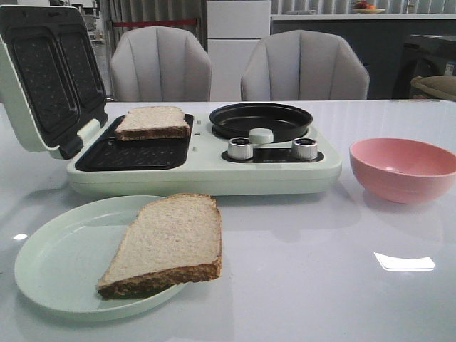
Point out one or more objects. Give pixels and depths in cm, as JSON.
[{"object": "pink bowl", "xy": [397, 169], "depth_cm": 51.9}, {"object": "beige cushion basket", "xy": [443, 86], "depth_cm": 155.9}]
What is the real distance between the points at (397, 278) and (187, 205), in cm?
22.7
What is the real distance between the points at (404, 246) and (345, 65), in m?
1.10
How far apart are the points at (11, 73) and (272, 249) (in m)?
0.34
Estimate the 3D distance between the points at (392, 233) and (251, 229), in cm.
16.3
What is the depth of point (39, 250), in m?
0.36
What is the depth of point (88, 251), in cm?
36.6
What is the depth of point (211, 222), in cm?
35.9
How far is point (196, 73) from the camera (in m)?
1.76
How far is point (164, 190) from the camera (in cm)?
43.2
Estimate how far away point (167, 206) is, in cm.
40.3
